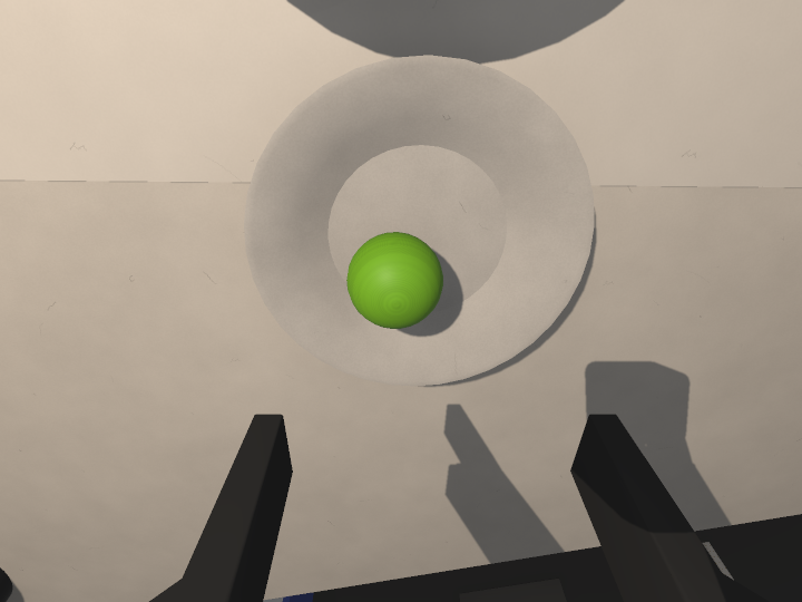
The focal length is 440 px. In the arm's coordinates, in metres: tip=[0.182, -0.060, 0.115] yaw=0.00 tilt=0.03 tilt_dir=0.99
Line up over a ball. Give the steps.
Ball: at (394, 280)
Going straight down, the gripper lands at: (414, 288)
Offset right in the picture ≈ -0.007 m
Offset up in the picture ≈ 0.004 m
Picture right, in the arm's axes = (cos(yaw), sin(yaw)) = (cos(0.00), sin(0.00)) = (1.000, 0.000)
Picture up, in the arm's axes = (-sin(yaw), cos(yaw)) = (0.000, 1.000)
Move = offset right * picture right + offset up * picture up = -0.007 * (1.000, 0.000) + 0.004 * (0.000, 1.000) = (-0.007, 0.004) m
Target = tip + move = (0.182, -0.060) + (-0.007, 0.004) = (0.175, -0.056) m
Distance to move = sqrt((-0.007)^2 + 0.004^2) = 0.008 m
Lined up before the move (within 0.02 m)? 0.008 < 0.02, so yes
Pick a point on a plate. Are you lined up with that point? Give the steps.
Plate: at (433, 184)
Going straight down, the gripper lands at: (414, 288)
Offset right in the picture ≈ 0.010 m
Offset up in the picture ≈ 0.029 m
Picture right, in the arm's axes = (cos(yaw), sin(yaw)) = (cos(0.00), sin(0.00)) = (1.000, 0.000)
Picture up, in the arm's axes = (-sin(yaw), cos(yaw)) = (0.000, 1.000)
Move = offset right * picture right + offset up * picture up = 0.010 * (1.000, 0.000) + 0.029 * (0.000, 1.000) = (0.010, 0.029) m
Target = tip + move = (0.182, -0.060) + (0.010, 0.029) = (0.192, -0.031) m
Distance to move = sqrt(0.010^2 + 0.029^2) = 0.031 m
Lined up (within 0.02 m)? 0.031 >= 0.02, so no
